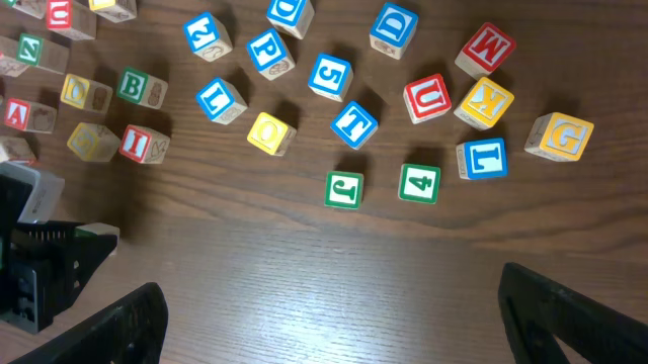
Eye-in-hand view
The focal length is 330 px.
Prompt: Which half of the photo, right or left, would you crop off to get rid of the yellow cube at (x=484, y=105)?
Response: right

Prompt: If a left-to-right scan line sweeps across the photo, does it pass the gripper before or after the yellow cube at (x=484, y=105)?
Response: before

